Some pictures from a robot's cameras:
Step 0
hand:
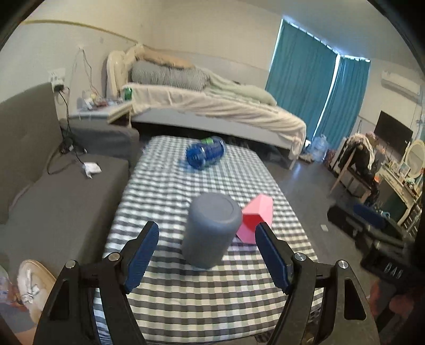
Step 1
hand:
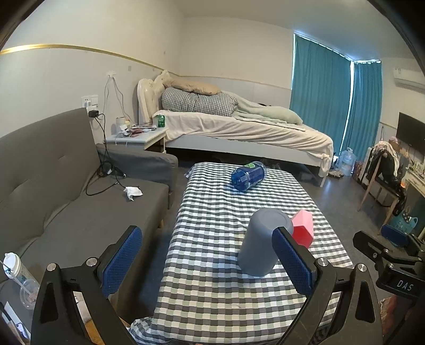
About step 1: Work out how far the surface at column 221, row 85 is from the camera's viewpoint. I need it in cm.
253.1
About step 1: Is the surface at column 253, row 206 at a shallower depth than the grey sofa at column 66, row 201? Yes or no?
Yes
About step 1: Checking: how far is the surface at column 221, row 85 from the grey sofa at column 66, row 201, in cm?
282.7
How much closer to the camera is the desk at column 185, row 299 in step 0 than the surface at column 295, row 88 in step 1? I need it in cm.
219.7
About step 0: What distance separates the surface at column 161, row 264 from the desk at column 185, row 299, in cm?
6.4
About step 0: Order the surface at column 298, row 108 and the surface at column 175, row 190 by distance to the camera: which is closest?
surface at column 175, row 190
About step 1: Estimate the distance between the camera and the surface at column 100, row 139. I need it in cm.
100.6
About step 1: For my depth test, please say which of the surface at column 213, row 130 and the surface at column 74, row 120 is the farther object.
surface at column 213, row 130
